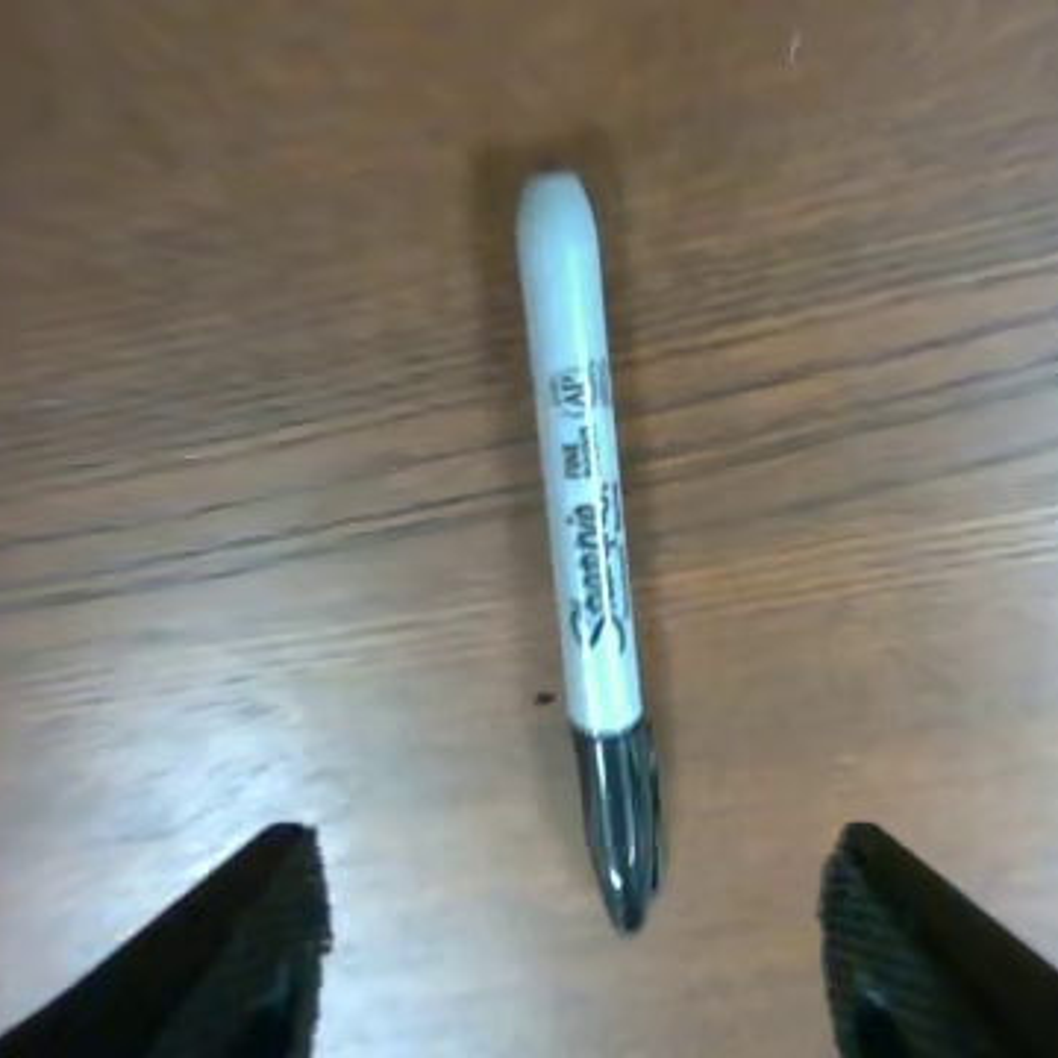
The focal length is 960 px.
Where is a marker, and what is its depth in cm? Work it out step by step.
Position in the image: (586, 530)
Edge pixels: (554, 554), (627, 547)
Span in the image = √((627 − 554)² + (554 − 547)²) = 73 px
Physical span ≈ 1.1 cm
Distance = focal length × physical span ÷ span in the image = 960 × 1.1 ÷ 73 = 14.5 cm
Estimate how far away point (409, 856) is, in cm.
18.7
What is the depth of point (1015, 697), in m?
0.166
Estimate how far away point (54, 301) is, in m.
0.140
